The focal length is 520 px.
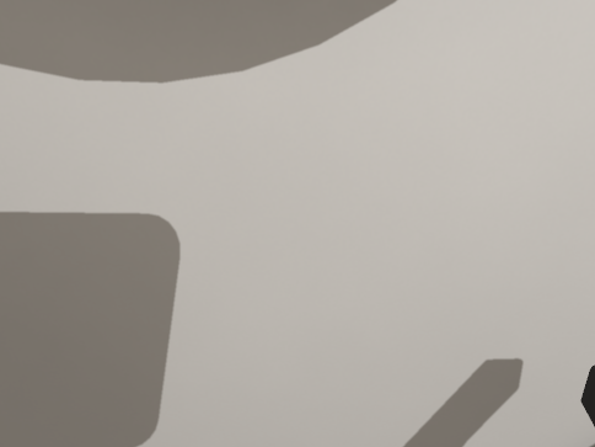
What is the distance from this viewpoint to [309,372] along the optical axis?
0.116 meters

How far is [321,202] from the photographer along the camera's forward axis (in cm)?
9.7

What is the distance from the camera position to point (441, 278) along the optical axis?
4.12 inches

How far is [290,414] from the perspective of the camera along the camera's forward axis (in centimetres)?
12.2

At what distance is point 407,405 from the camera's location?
12.1cm

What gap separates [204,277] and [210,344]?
0.056 feet

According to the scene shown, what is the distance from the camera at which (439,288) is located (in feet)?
0.347

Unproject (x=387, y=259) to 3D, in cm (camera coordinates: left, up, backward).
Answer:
(-1.8, -0.7, -10.3)

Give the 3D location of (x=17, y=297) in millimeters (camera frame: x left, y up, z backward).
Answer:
(56, -15, -108)

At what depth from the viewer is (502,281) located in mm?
105

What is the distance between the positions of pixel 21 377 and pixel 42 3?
78mm

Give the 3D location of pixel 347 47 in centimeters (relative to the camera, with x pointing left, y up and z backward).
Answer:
(-0.8, 2.8, -8.5)

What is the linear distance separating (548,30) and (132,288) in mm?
89

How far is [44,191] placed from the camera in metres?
0.097

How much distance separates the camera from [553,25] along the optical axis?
0.082 m
